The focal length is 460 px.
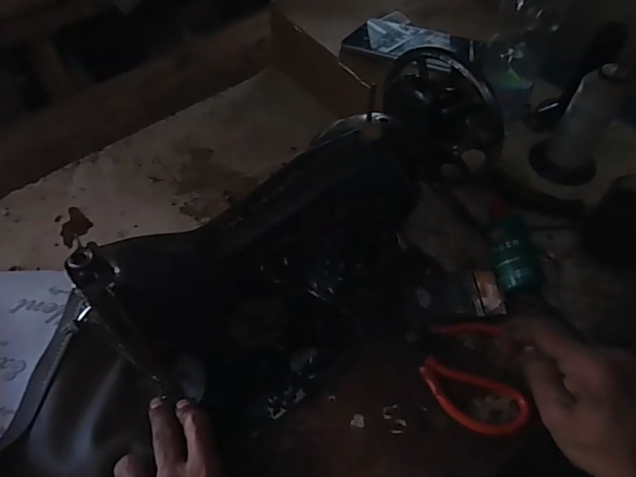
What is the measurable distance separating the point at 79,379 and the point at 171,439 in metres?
0.109

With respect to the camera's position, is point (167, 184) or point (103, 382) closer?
point (103, 382)

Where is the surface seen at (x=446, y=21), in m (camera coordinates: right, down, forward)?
(0.180, -0.304, 0.649)

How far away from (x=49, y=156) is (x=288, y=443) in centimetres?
52.6

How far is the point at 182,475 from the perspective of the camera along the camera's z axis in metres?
0.333

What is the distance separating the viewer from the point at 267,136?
2.008ft

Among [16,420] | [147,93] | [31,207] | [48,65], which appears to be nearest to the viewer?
[16,420]

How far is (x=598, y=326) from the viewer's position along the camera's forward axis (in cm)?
45.3

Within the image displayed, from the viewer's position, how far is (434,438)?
0.401 m

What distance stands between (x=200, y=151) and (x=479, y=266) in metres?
0.374

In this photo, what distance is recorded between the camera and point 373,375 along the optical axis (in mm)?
434

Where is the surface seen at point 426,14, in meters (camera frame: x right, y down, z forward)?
(0.154, -0.316, 0.655)

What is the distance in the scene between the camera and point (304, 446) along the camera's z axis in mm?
399

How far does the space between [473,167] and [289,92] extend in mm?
327

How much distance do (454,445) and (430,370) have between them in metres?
0.066

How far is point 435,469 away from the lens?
1.278 ft

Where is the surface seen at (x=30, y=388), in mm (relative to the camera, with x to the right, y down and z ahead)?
(-252, 132, 407)

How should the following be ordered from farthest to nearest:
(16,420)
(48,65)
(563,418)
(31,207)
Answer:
1. (48,65)
2. (31,207)
3. (16,420)
4. (563,418)

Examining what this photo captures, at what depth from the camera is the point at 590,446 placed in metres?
0.309

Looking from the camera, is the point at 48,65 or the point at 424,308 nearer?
the point at 424,308

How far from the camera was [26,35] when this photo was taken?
56.6 cm

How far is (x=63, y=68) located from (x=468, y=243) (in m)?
0.578

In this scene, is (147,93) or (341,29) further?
(147,93)
